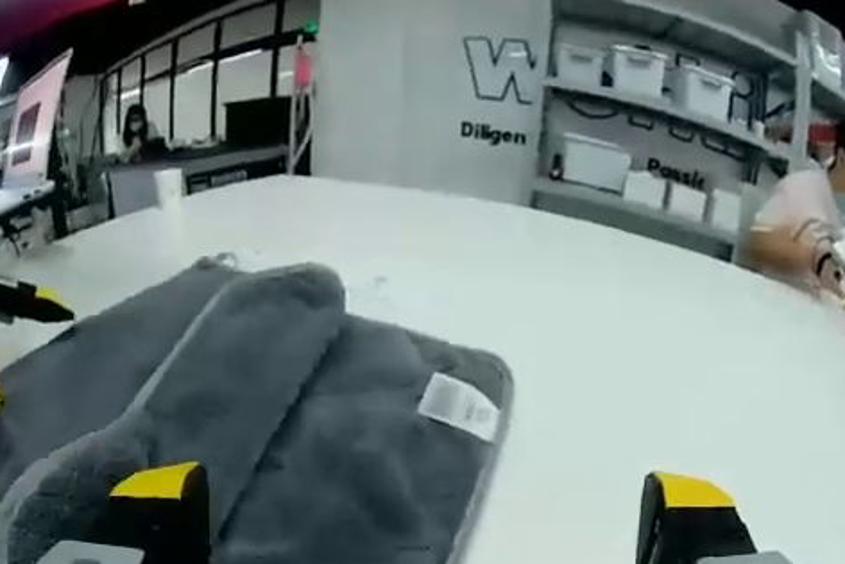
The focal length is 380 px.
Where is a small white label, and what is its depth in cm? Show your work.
Position in the image: (450, 401)
Opposite edges: (424, 391), (499, 420)
Apparent size = √((499 − 424)² + (420 − 391)²) = 80 px
Physical size ≈ 5.2 cm
Distance = focal length × physical size / apparent size = 380 × 5.2 / 80 = 24.7 cm
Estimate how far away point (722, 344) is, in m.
0.340
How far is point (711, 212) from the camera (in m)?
1.668
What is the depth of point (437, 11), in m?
2.070
